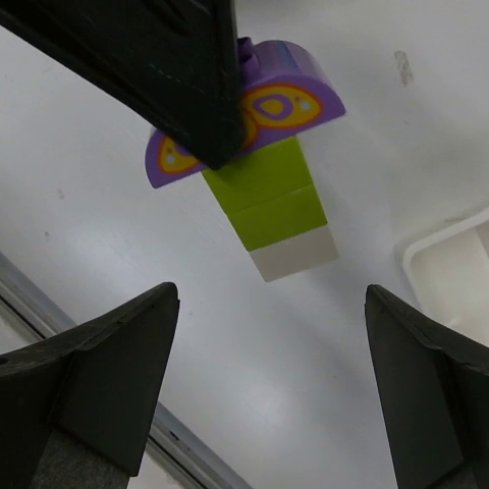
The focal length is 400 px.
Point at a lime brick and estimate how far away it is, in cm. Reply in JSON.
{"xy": [268, 223], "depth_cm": 14.0}
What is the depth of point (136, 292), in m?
0.379
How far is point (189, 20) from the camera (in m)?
0.091
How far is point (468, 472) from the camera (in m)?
0.070
